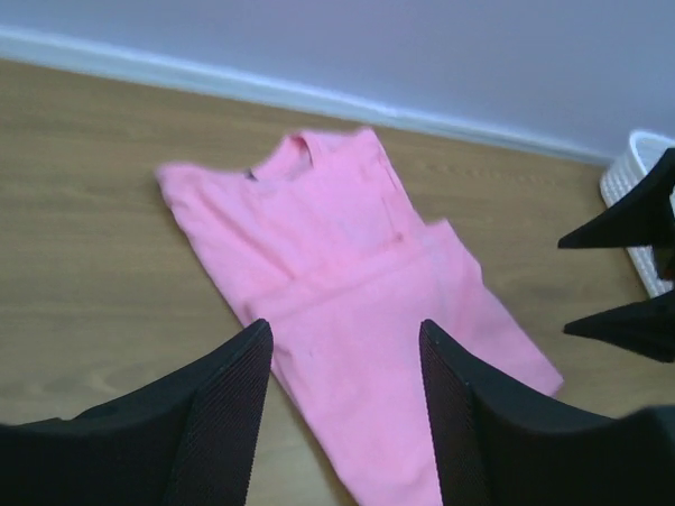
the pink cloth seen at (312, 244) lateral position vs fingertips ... left: 4.2cm
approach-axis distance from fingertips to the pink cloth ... 21.4cm
